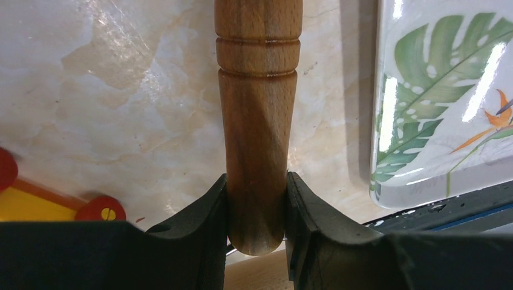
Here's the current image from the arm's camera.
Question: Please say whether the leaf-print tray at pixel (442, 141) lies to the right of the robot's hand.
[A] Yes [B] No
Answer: [A]

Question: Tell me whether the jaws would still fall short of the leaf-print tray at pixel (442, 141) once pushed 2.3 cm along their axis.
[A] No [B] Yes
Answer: [B]

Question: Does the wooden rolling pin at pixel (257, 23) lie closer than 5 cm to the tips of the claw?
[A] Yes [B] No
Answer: [B]

